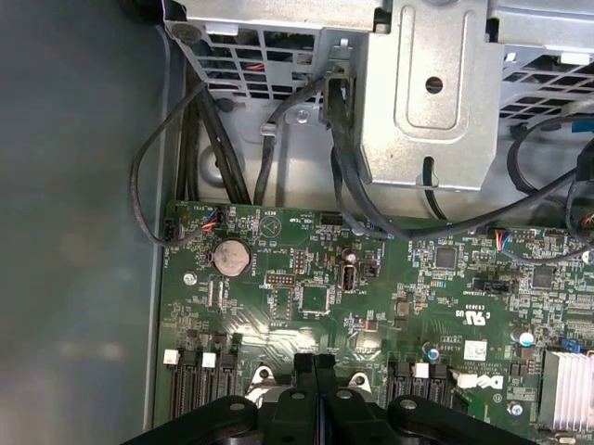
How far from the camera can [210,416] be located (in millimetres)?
98

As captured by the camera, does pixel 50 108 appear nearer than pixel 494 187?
Yes

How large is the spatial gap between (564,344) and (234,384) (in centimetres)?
19.2

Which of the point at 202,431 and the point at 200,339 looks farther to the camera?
the point at 200,339

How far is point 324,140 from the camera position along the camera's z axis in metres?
0.224

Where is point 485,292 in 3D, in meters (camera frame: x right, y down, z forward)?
(0.111, 0.038, 0.212)

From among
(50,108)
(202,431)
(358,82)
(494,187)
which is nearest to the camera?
(202,431)

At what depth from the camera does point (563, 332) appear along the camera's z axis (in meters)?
0.214

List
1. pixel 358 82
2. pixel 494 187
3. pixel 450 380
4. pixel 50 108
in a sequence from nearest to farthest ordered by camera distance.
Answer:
pixel 50 108 < pixel 358 82 < pixel 450 380 < pixel 494 187

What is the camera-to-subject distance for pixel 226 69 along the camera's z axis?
17.5cm

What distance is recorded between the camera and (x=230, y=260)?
20.6 centimetres

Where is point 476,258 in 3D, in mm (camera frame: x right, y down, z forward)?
(106, 18, 213)

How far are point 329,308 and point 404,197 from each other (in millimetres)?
81

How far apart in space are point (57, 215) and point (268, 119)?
0.139 m

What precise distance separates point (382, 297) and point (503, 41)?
13.8 centimetres

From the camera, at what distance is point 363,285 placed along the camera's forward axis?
0.213m

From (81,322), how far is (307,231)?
120 mm

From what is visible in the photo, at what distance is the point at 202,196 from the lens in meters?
0.228

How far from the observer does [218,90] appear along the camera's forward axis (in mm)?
204

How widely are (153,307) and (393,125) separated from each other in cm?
16.0

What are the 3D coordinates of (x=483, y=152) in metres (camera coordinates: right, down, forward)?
(0.066, -0.026, 0.129)

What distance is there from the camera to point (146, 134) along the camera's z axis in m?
0.181
